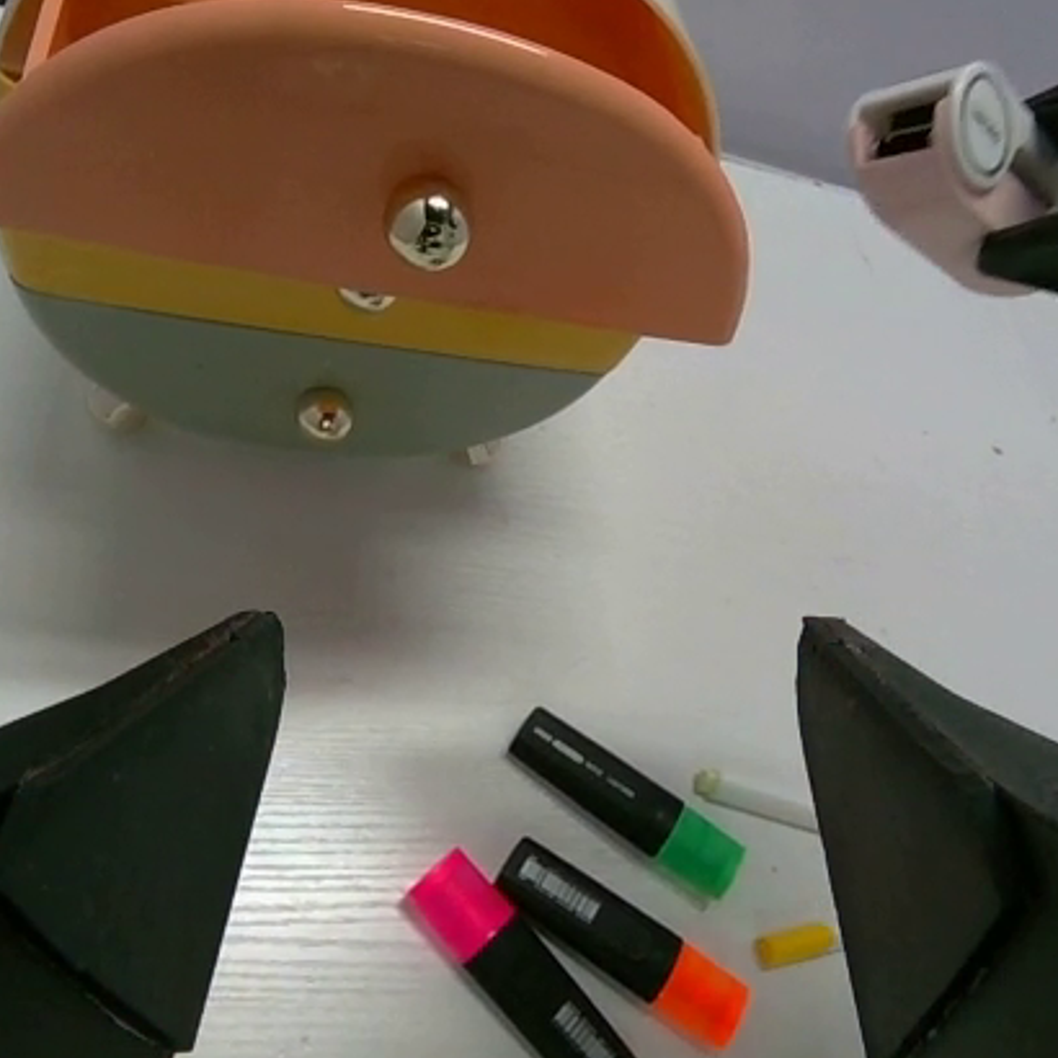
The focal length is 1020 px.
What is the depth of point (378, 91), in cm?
22.8
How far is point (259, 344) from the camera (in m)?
0.364
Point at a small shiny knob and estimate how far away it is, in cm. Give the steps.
Pixel: (427, 230)
Endpoints: (403, 205), (458, 259)
Apparent size = √((458 − 403)² + (259 − 205)²) = 77 px
Actual size ≈ 1.8 cm
Depth = focal length × actual size / apparent size = 1020 × 1.8 / 77 = 23.8 cm
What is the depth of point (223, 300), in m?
0.342
